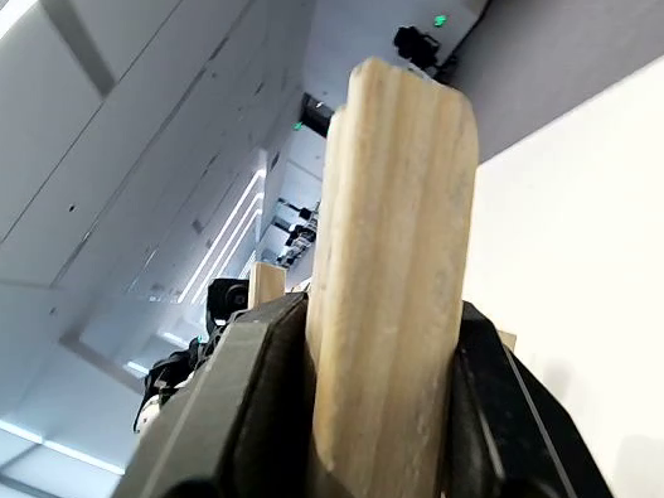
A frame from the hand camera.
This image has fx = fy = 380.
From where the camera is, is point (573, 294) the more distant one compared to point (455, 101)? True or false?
True
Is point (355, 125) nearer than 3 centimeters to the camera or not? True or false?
False
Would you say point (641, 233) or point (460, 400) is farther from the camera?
Point (641, 233)
